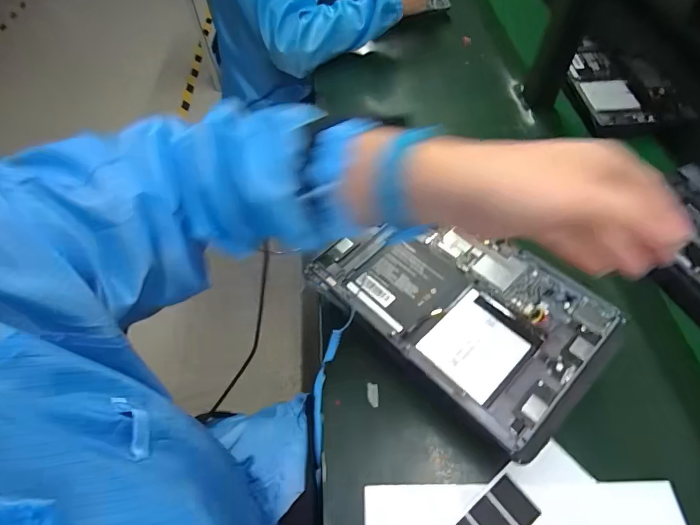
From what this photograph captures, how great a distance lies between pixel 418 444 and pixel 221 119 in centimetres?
34.2

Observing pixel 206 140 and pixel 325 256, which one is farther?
pixel 325 256

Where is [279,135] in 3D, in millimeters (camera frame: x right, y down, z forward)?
(-47, -85, 269)

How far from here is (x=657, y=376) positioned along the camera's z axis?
1.661 feet

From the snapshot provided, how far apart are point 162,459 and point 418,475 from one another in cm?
23.3

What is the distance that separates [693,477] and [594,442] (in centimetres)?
9.9

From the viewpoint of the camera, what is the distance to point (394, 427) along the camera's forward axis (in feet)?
1.34

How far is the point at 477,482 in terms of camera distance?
1.209ft

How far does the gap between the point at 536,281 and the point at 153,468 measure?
352 mm

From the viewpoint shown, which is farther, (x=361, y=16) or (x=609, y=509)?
(x=361, y=16)

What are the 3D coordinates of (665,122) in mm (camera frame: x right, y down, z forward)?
(495, -220, 629)

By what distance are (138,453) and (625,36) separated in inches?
40.18

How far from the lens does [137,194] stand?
26.8 centimetres

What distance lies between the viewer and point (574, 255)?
259 mm

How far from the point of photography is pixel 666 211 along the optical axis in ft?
0.63

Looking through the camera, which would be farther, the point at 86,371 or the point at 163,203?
the point at 163,203

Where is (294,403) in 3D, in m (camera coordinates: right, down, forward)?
(-0.083, 0.214, 0.608)

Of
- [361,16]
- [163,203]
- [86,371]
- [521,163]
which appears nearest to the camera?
[521,163]

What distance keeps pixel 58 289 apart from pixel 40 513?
118 millimetres

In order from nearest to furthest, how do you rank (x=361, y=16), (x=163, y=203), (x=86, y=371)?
(x=86, y=371) → (x=163, y=203) → (x=361, y=16)

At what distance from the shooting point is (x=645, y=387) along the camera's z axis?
51.2 cm

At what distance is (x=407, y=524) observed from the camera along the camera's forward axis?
1.170ft

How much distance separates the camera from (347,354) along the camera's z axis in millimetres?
443
